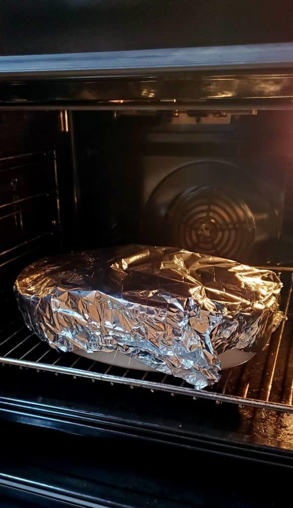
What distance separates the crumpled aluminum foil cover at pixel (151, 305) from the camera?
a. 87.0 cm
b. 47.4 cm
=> a
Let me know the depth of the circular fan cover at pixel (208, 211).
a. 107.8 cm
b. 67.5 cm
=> a
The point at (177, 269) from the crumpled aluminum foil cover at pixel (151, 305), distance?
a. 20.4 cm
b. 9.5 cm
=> b
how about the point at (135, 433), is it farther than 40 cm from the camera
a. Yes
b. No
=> a
